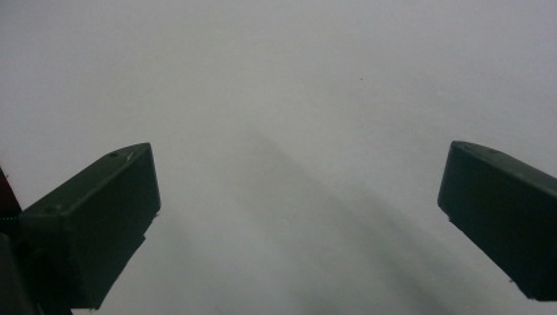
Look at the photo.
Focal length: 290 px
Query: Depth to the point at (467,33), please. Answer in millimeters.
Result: 162 mm
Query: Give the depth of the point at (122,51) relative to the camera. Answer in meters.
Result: 0.216 m
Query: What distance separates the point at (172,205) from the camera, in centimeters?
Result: 15.7 cm
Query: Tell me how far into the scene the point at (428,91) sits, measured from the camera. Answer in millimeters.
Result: 152 mm
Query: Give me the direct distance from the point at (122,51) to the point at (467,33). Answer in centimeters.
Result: 23.3 cm
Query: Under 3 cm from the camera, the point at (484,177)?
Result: no
